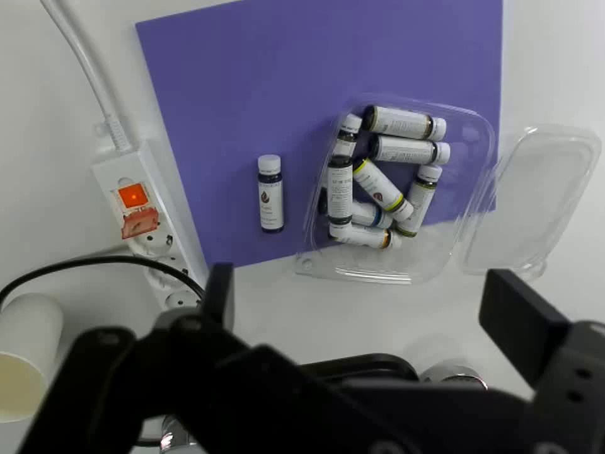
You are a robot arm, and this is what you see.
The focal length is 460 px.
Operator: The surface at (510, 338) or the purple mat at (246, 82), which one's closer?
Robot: surface at (510, 338)
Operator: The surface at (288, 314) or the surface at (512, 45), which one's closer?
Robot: surface at (512, 45)
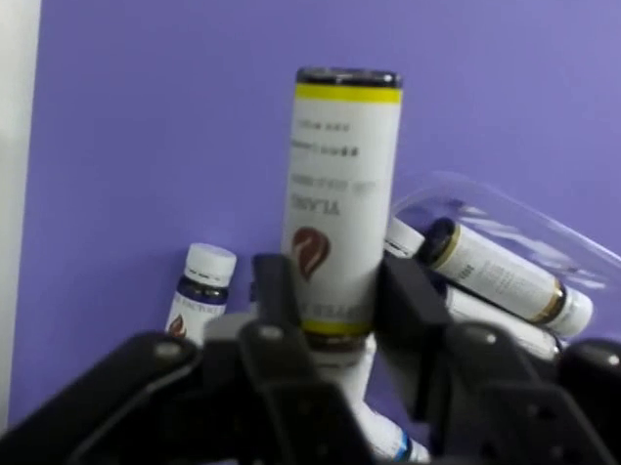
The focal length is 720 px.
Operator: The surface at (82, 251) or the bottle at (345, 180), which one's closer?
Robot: bottle at (345, 180)
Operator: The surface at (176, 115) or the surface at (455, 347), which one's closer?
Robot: surface at (455, 347)
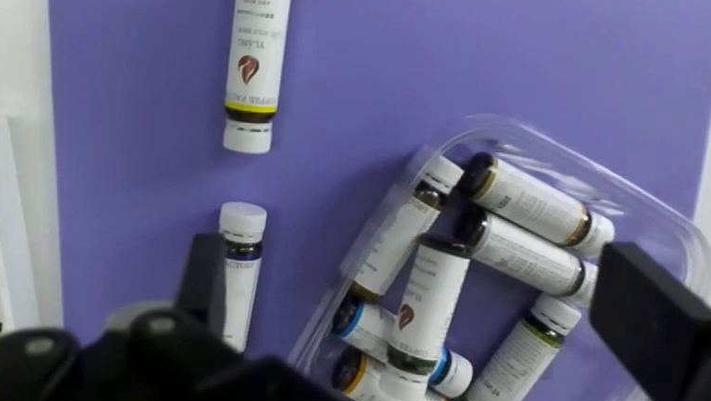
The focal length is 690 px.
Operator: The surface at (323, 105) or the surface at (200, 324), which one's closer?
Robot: surface at (200, 324)
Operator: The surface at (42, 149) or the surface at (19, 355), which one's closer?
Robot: surface at (19, 355)
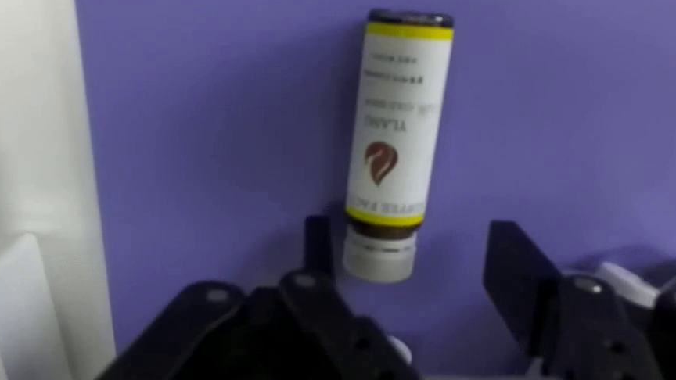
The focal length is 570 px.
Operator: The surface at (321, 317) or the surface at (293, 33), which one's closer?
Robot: surface at (321, 317)
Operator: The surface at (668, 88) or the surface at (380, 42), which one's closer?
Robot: surface at (380, 42)
